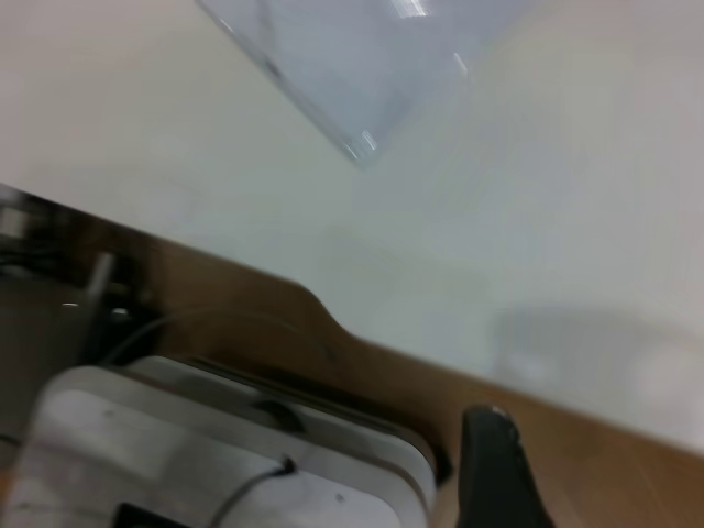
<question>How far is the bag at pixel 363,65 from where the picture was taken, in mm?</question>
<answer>Roughly 503 mm.</answer>
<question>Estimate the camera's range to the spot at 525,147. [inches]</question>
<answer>It's 19.0 in away.</answer>
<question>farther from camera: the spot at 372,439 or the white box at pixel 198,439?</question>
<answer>The spot at 372,439 is farther.</answer>
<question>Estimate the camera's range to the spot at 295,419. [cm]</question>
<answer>101.3 cm, roughly.</answer>
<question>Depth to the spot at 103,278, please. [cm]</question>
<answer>Depth: 138.7 cm.</answer>
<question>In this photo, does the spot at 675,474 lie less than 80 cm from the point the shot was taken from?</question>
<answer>Nope</answer>
